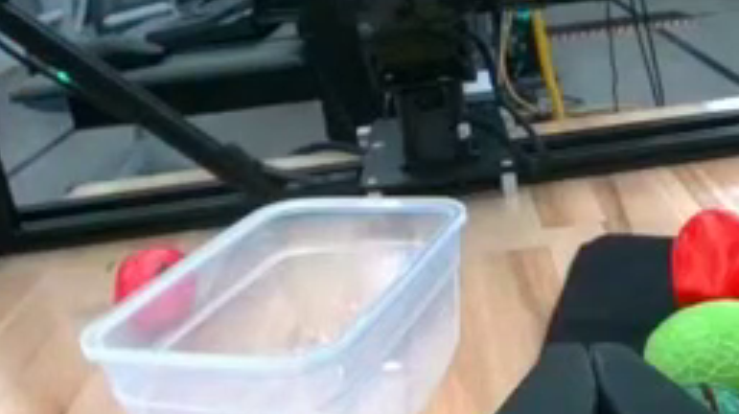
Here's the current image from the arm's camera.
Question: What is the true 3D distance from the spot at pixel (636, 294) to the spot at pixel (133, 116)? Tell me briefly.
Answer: ~0.420 meters

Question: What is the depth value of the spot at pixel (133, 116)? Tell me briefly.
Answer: 0.749 meters.

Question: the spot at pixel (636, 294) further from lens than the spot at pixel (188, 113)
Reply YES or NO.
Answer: NO

